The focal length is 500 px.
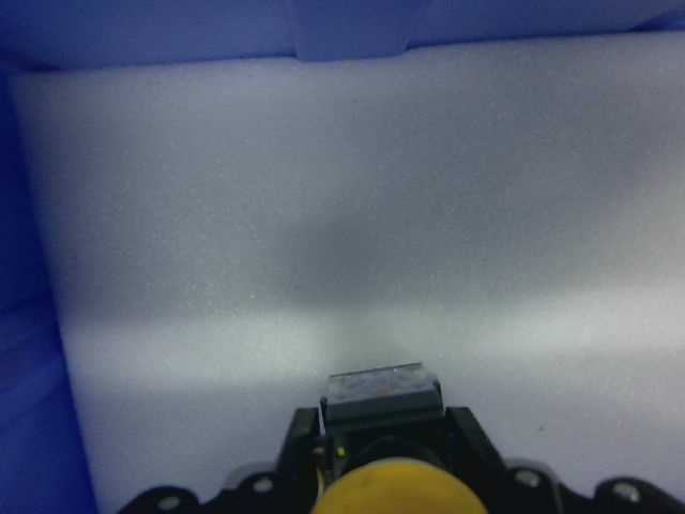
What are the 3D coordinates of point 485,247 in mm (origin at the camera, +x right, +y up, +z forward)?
(53, 4, 189)

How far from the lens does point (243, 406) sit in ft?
0.647

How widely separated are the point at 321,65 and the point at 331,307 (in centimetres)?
8.8

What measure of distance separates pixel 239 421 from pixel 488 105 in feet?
0.503

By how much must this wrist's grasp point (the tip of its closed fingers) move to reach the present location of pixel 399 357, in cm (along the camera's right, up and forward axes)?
(1.0, 1.8, 3.5)

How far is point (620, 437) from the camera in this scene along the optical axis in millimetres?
205

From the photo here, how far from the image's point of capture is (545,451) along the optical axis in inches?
8.09

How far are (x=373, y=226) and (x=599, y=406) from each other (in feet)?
0.391

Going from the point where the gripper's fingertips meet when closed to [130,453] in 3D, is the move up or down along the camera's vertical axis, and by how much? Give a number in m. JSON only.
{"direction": "down", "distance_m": 0.020}

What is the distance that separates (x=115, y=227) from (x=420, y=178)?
11.3cm

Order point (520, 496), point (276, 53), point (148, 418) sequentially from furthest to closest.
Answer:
point (148, 418) > point (276, 53) > point (520, 496)

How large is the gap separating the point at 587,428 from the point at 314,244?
13.5 cm

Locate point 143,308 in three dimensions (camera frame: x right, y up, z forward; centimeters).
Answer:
(-7.6, -2.0, 18.8)

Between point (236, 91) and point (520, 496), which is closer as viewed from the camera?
point (520, 496)

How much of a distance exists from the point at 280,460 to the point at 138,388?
0.298ft

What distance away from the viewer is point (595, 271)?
0.191 meters

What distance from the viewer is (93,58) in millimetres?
161

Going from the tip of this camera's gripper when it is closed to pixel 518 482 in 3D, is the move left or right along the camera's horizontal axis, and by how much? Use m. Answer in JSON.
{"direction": "right", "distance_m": 0.028}

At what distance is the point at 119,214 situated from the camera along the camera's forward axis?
0.181 metres

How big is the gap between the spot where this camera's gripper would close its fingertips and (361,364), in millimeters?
39

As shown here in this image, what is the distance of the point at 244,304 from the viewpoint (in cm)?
19.0

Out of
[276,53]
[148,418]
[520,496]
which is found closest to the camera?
[520,496]

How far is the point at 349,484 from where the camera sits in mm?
111

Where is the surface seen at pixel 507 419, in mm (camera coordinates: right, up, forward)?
(66, -66, 202)

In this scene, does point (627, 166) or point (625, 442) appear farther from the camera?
point (625, 442)

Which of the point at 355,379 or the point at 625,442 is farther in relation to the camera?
the point at 625,442

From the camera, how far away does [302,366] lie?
0.195 metres
